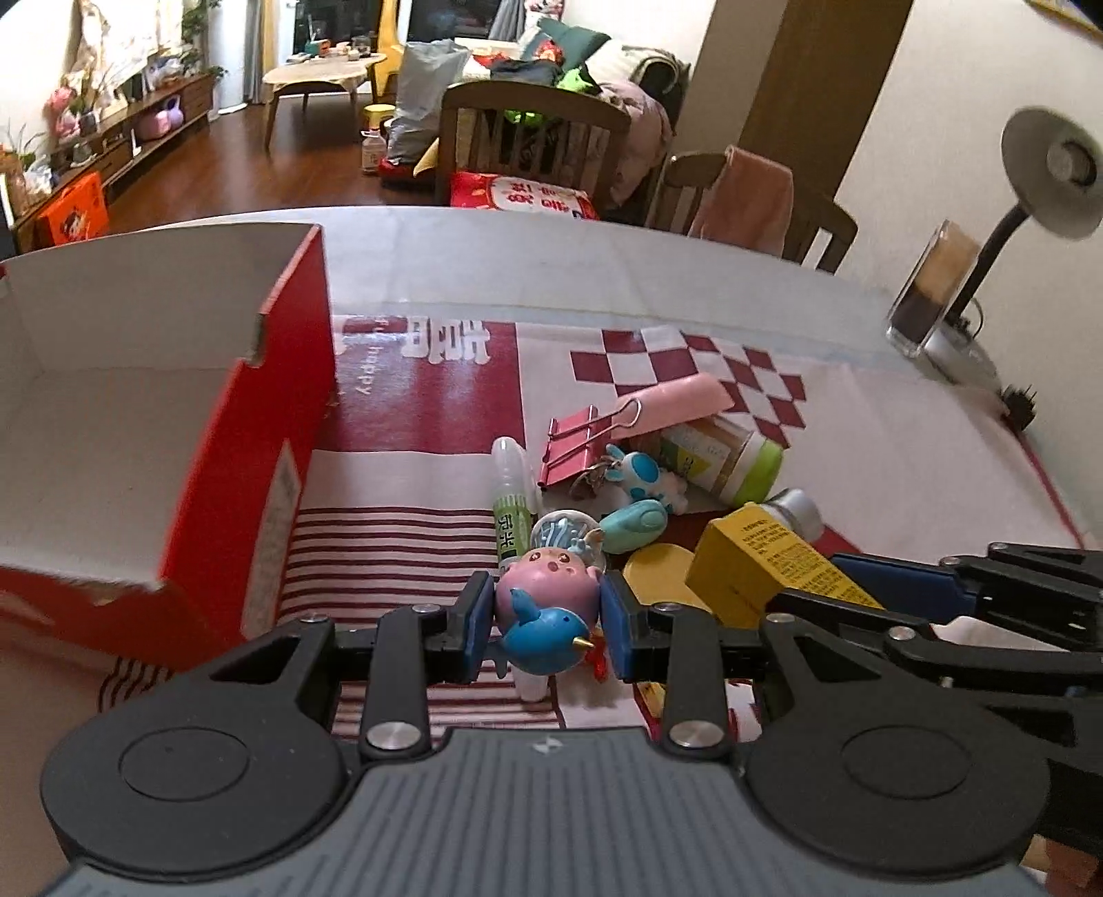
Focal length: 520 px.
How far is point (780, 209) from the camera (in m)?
0.875
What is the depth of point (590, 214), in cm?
104.6
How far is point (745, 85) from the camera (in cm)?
155.6
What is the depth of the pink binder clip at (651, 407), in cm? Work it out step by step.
Physical size ≈ 11.3 cm
Endpoints: (542, 458), (717, 378)
Size in the image = √((717 - 542)² + (458 - 378)²) = 192 px
Distance = focal length × physical size / size in the image = 520 × 11.3 / 192 = 30.6 cm
